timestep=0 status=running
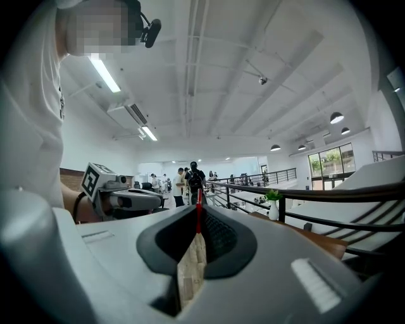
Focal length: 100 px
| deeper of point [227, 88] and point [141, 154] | Point [141, 154]. |
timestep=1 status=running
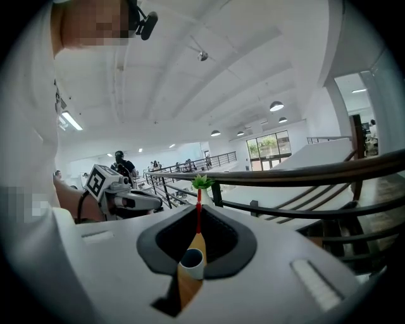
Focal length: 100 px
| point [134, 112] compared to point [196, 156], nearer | Point [134, 112]. |
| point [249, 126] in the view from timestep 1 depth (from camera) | 20.4 feet. |
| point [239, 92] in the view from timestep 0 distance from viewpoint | 9.1 feet. |
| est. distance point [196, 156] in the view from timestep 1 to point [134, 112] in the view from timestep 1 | 15.3 feet. |
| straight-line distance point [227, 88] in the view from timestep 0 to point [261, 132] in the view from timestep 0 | 12.4 feet. |
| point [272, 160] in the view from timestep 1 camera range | 21.4 feet. |
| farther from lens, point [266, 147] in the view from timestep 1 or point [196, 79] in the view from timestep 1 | Point [266, 147] in the view from timestep 1. |
